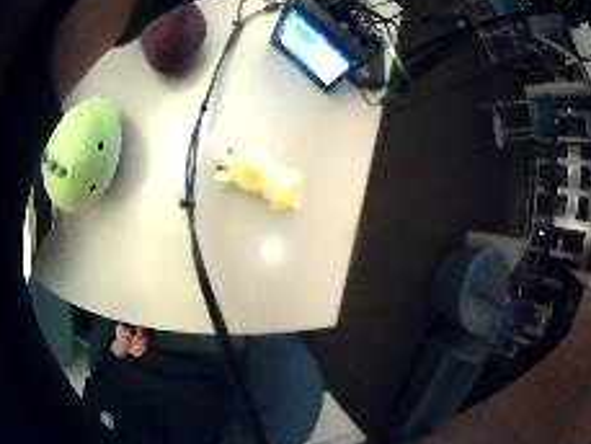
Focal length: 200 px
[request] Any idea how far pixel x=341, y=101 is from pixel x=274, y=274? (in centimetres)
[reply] My estimate is 30.2 cm.
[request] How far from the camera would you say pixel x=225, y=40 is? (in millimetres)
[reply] Estimated at 211 mm.
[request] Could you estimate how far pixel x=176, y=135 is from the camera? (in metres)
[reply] Maybe 0.225 m.
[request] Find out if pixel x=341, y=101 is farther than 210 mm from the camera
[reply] yes
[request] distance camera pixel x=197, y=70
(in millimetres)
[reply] That's 212 mm.
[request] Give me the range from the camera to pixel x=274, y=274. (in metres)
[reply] It's 0.296 m away.
